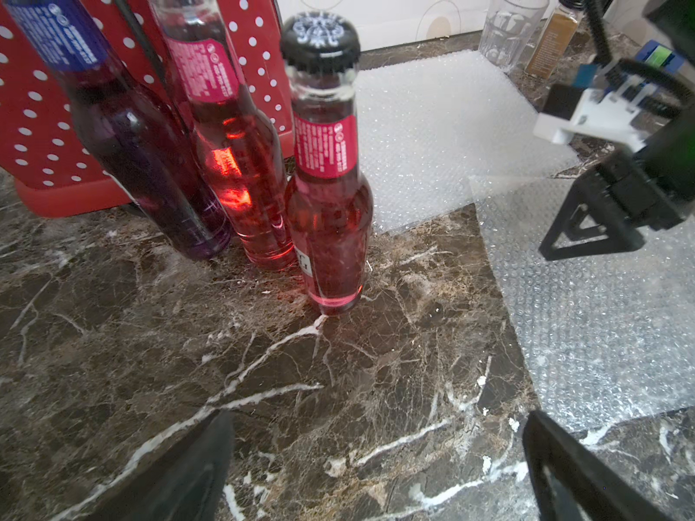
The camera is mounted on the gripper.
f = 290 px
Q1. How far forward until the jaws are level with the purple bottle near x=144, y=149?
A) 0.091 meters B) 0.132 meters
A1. B)

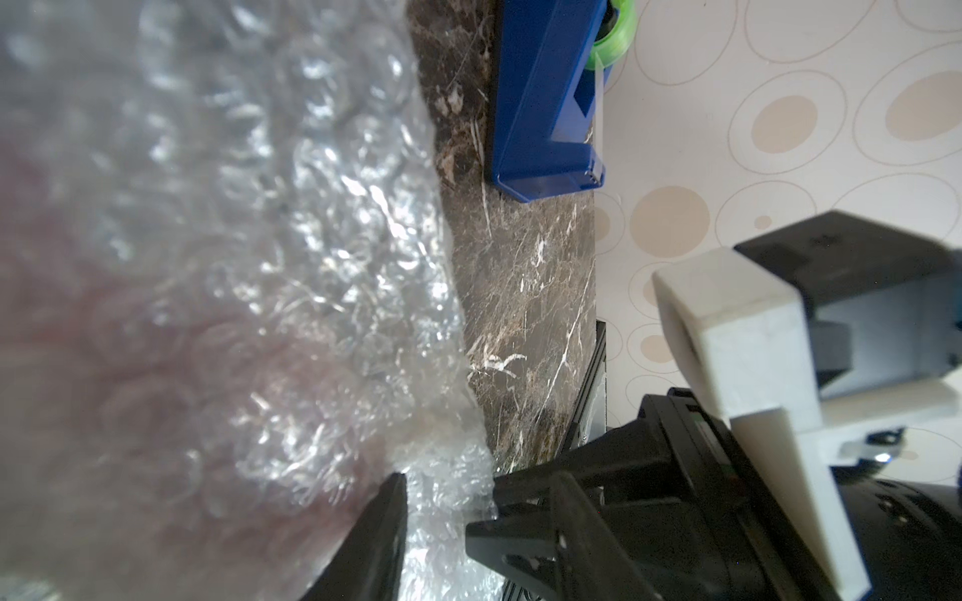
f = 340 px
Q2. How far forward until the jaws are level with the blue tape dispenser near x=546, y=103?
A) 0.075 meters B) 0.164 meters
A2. B)

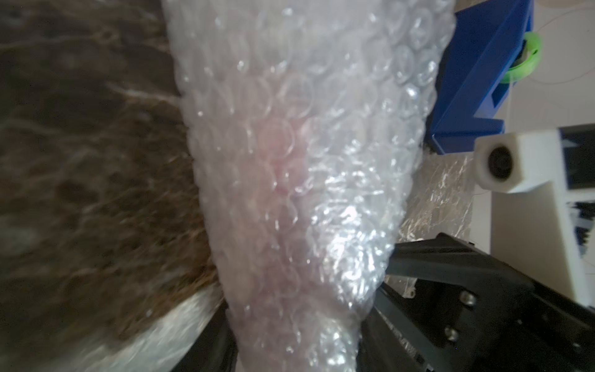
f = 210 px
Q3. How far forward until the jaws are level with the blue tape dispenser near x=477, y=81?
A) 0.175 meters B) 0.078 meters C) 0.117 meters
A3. A)

